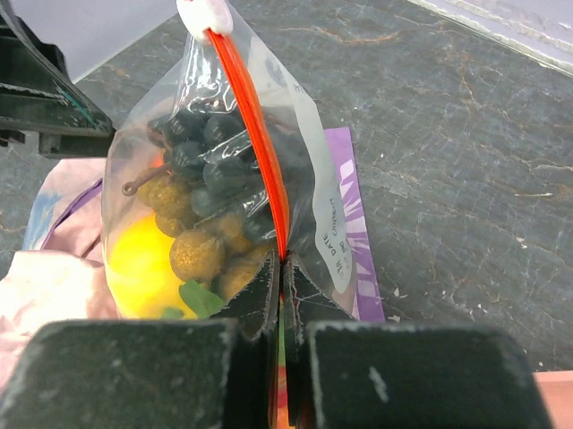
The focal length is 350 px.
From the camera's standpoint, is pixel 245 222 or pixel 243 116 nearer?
pixel 243 116

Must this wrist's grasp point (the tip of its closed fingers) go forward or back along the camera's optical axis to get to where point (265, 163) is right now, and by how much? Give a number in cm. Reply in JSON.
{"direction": "back", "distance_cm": 2.5}

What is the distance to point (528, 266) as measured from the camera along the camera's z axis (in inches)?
12.58

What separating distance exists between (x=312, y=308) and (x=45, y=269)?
0.925ft

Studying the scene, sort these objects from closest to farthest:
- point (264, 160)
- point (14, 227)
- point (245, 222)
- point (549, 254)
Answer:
point (264, 160)
point (245, 222)
point (549, 254)
point (14, 227)

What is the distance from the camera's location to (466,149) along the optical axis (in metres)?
0.39

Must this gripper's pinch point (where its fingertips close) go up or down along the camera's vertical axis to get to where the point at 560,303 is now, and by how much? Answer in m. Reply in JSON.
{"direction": "down", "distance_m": 0.060}

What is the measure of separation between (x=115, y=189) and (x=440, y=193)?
31.0 cm

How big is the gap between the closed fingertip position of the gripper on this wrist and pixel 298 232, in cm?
1.5

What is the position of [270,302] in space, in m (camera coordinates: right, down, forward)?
(-0.004, 0.022, 0.090)

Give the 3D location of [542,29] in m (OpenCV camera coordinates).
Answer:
(0.310, -0.227, 0.420)

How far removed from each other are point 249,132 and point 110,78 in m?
0.56

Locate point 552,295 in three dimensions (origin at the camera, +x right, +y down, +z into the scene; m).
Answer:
(0.236, 0.071, 0.306)

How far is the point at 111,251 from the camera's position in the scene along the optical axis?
203 millimetres

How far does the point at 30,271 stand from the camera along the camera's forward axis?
0.28 m

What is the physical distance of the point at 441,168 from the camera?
38.0 cm

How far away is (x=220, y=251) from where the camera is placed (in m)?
0.17

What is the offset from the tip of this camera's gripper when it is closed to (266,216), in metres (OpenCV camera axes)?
(-0.008, -0.016, 0.017)

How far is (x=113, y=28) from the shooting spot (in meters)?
0.63

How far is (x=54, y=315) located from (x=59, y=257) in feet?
0.15

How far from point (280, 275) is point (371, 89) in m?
0.40

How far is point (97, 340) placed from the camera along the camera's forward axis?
3.3cm

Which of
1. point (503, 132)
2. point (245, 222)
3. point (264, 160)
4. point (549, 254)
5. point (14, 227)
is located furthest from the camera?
point (14, 227)

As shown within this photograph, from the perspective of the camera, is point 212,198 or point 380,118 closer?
point 212,198

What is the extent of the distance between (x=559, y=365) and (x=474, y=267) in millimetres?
98

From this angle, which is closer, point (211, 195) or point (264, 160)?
point (264, 160)

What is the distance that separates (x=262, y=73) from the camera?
0.456 ft
